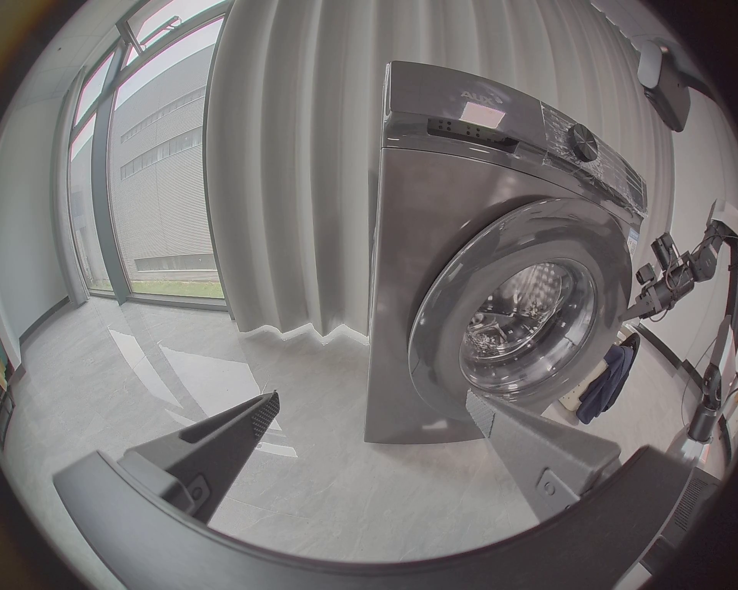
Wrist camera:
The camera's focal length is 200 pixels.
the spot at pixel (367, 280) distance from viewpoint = 81.3 centimetres
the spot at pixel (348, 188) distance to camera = 68.1 centimetres
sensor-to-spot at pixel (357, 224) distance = 72.3 centimetres
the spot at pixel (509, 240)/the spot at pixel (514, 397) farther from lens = the spot at pixel (514, 397)
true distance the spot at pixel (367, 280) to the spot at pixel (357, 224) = 22.9 centimetres
